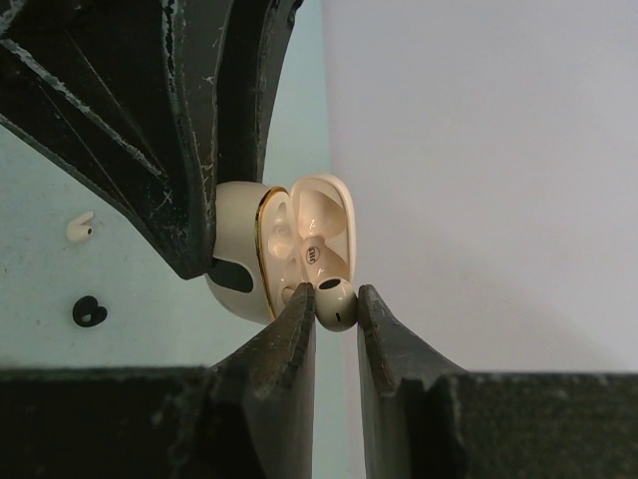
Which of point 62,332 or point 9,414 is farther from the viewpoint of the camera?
point 62,332

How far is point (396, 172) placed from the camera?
769 mm

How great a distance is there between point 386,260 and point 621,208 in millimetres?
373

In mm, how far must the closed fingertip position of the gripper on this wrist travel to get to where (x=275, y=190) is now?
41

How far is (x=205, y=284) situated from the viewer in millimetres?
479

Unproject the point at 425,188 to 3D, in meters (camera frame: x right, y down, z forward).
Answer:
(0.186, -0.090, 0.744)

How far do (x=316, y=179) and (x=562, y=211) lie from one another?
63.0 cm

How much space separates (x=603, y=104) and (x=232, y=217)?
70.0 centimetres

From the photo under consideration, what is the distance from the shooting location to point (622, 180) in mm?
608

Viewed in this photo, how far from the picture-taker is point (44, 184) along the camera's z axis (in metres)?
0.33

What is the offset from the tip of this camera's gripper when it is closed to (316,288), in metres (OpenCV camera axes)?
(-0.007, -0.002, -0.008)

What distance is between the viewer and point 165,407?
33mm

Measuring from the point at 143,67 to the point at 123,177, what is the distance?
3.6 cm

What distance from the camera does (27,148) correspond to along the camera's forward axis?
0.32 m

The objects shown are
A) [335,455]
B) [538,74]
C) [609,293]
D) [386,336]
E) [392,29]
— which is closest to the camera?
[386,336]

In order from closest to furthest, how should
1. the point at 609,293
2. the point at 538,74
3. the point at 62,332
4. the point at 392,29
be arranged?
the point at 62,332, the point at 609,293, the point at 538,74, the point at 392,29

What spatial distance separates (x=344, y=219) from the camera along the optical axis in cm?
14.4

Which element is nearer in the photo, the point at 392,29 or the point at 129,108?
the point at 129,108

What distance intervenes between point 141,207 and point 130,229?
29.1 cm

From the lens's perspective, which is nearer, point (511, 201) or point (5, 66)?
point (5, 66)

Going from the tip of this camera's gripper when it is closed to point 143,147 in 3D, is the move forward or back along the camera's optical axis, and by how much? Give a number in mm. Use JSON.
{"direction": "back", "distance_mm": 34}

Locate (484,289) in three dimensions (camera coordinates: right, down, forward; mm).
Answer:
(273, 83, 692)

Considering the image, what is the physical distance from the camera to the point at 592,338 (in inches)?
24.38

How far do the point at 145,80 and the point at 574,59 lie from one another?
74.0cm

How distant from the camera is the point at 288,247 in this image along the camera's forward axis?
0.466 ft

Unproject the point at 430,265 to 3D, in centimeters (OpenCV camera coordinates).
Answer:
(19.2, 4.6, 73.4)

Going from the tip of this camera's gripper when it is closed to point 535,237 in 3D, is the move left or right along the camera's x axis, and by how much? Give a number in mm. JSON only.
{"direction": "right", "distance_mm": 337}
